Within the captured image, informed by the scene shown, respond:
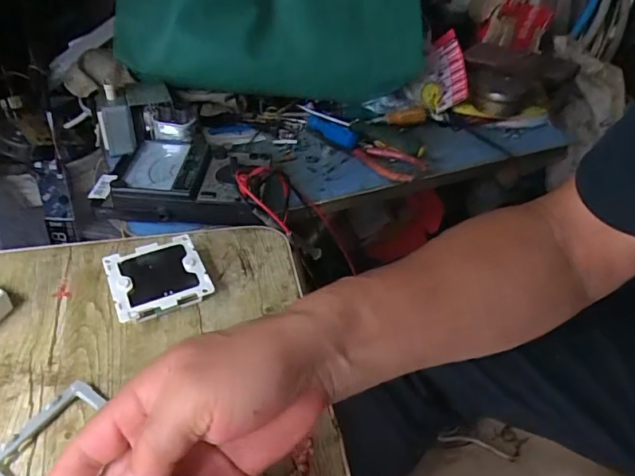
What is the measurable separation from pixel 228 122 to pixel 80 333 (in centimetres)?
39.7

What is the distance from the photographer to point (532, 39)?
991mm

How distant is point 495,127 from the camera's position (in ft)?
2.515

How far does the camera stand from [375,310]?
0.291 metres

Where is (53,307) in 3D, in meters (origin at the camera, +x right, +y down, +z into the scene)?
(-0.241, 0.064, 0.425)

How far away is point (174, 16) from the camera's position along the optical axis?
0.654 meters

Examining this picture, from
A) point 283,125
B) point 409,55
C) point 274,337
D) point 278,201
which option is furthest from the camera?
point 409,55

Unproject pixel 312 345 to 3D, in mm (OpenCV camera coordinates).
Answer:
(-3, 57, 258)

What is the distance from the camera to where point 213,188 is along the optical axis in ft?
1.733

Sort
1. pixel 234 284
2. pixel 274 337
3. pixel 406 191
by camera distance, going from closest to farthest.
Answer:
pixel 274 337 → pixel 234 284 → pixel 406 191

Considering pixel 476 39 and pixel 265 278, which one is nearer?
pixel 265 278

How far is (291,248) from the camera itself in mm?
516

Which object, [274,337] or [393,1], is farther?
[393,1]

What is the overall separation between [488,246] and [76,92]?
58.4 centimetres

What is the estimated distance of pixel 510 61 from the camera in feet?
2.597

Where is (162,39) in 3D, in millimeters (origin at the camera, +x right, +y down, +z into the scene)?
(-231, -297, 706)

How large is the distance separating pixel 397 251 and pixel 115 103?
641 mm

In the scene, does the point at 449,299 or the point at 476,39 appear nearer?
the point at 449,299

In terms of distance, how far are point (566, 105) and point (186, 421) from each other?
1003 mm

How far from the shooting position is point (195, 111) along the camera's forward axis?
27.05 inches

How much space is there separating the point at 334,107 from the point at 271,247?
0.338m

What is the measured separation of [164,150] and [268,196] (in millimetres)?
159

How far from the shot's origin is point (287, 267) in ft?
1.583
